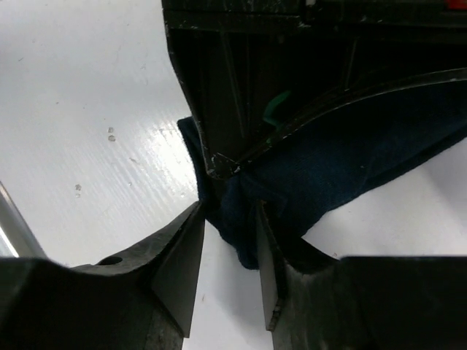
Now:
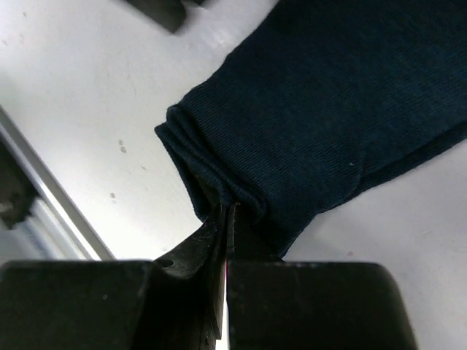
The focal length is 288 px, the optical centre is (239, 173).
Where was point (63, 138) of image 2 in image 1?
[24, 114]
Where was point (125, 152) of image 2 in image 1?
[113, 140]
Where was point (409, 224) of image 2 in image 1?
[386, 228]
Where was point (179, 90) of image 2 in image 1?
hidden
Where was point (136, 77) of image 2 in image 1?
[151, 69]
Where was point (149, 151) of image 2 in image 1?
[146, 143]
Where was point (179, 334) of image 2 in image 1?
on the gripper
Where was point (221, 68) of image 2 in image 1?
hidden
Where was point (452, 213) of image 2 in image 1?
[416, 220]
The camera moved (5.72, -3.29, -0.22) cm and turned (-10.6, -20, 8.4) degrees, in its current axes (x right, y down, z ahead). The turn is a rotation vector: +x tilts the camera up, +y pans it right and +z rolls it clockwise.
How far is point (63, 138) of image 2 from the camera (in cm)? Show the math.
In image 1: (24, 114)
Lens distortion: small
With the camera's turn undone = (24, 114) rotated by (10.6, 20, -8.4) degrees = (138, 93)
Shift in x = 138 - 63 = 75 px
Pixels from centre = 138 - 239 = -101 px
Depth = (focal length * move right - pixels from centre * move ahead) / shift = (288 * 5.72 - (-101) * (-0.22)) / 75 = (1647.36 - 22.22) / 75 = 1625.14 / 75 = 21.7 cm
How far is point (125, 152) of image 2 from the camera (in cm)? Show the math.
In image 1: (113, 140)
Lens distortion: small
With the camera's turn undone = (113, 140) rotated by (10.6, 20, -8.4) degrees = (212, 100)
Shift in x = 212 - 125 = 87 px
Pixels from centre = 212 - 239 = -27 px
Depth = (focal length * move right - pixels from centre * move ahead) / shift = (288 * 5.72 - (-27) * (-0.22)) / 87 = (1647.36 - 5.94) / 87 = 1641.42 / 87 = 18.9 cm
